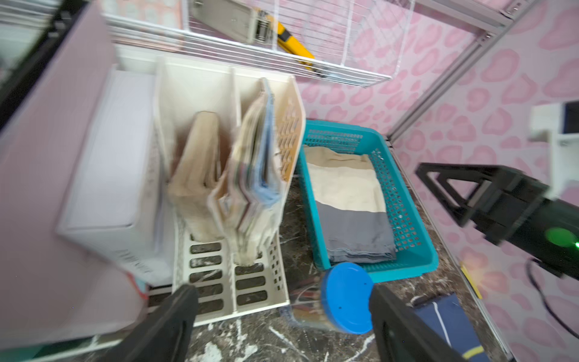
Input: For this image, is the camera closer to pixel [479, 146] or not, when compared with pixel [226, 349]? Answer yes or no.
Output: no
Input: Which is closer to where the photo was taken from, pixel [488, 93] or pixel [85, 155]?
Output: pixel [85, 155]
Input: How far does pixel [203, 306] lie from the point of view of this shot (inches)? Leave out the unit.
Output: 13.3
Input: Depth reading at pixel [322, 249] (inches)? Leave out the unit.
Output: 13.5
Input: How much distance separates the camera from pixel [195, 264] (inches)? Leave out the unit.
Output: 14.5
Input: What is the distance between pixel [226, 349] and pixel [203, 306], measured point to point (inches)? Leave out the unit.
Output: 2.9
